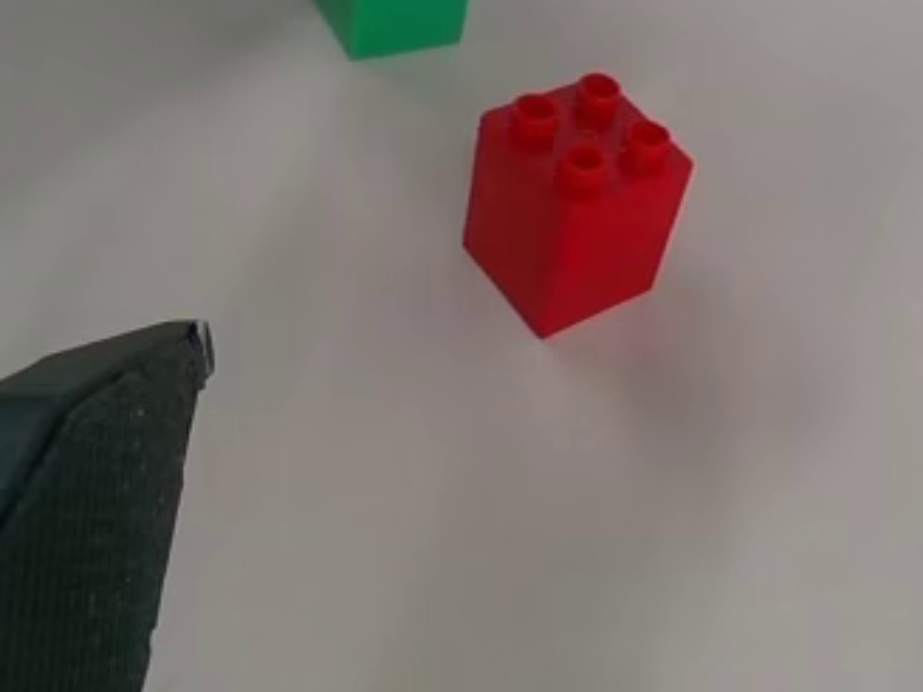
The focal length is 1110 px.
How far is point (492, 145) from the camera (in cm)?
22.0
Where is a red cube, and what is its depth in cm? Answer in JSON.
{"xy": [577, 204], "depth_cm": 20.8}
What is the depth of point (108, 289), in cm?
22.4
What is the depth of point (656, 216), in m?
0.224
